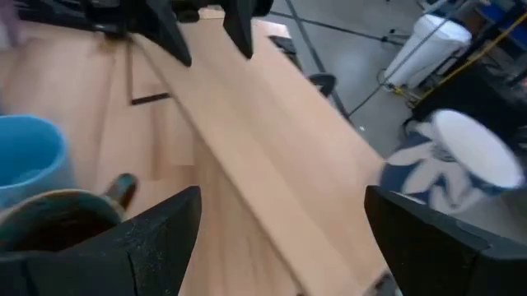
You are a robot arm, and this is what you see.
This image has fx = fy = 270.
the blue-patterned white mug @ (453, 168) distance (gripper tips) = 17 centimeters.
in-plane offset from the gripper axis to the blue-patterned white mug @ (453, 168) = 14 centimeters to the right, 3 centimeters down.
